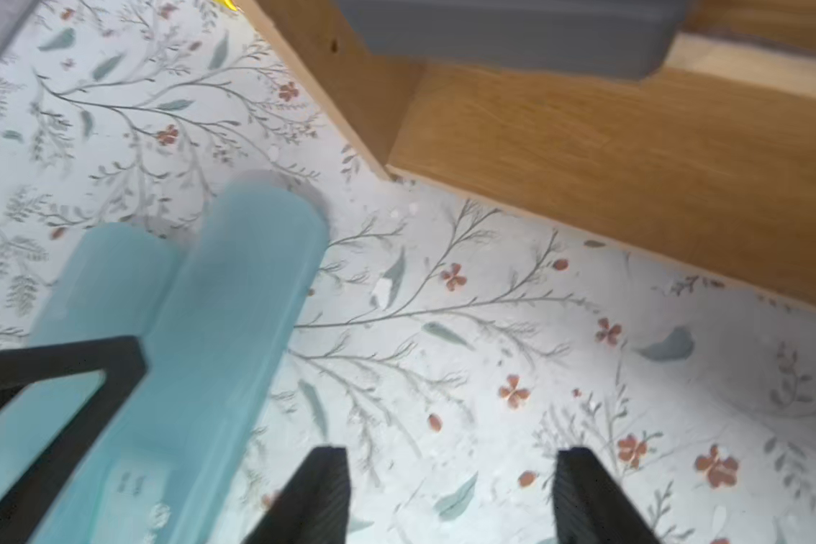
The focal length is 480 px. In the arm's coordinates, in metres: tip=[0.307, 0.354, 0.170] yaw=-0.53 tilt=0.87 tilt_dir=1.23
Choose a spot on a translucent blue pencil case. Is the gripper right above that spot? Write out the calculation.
Translucent blue pencil case: at (207, 308)
Going straight down, the gripper lands at: (517, 444)
Offset right in the picture ≈ -0.175 m
Offset up in the picture ≈ 0.065 m
Picture right, in the arm's axes = (cos(yaw), sin(yaw)) = (cos(-0.53), sin(-0.53)) = (0.863, -0.506)
Picture up, in the arm's axes = (-sin(yaw), cos(yaw)) = (0.506, 0.863)
Move = offset right × picture right + offset up × picture up = -0.175 × (0.863, -0.506) + 0.065 × (0.506, 0.863) = (-0.118, 0.145) m
New position = tip + move = (0.307, 0.354) + (-0.118, 0.145) = (0.189, 0.499) m
Length of the move = √((-0.118)² + 0.145²) = 0.187 m
Lined up (within 0.02 m)? 0.187 ≥ 0.02, so no
